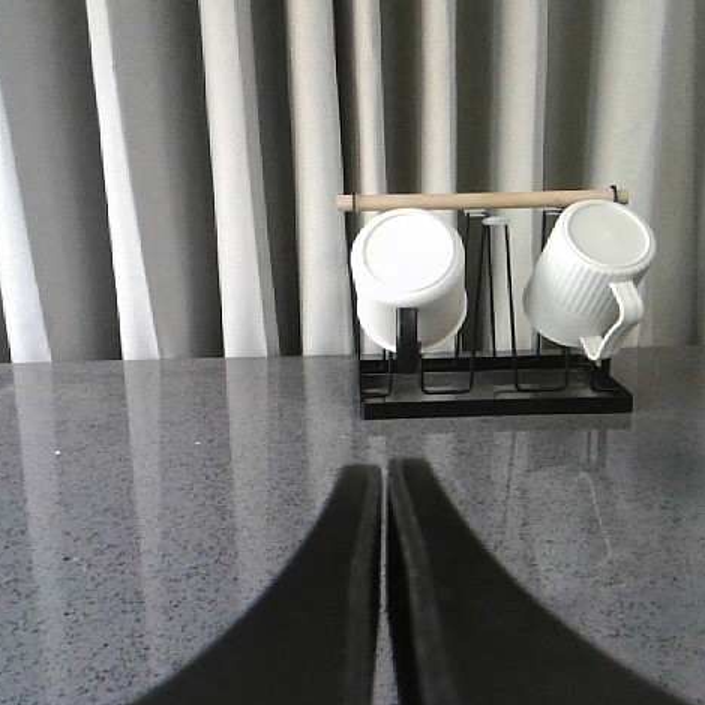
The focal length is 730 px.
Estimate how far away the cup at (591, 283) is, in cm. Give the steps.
Actual span ≈ 11.8 cm
Opposite edges: (563, 344), (627, 209)
Apparent span = √((627 − 563)² + (344 − 209)²) = 149 px
Distance = focal length × actual span ÷ apparent span = 730 × 11.8 ÷ 149 = 57.8 cm
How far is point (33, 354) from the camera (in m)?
0.784
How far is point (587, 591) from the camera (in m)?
0.366
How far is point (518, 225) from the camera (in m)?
0.724
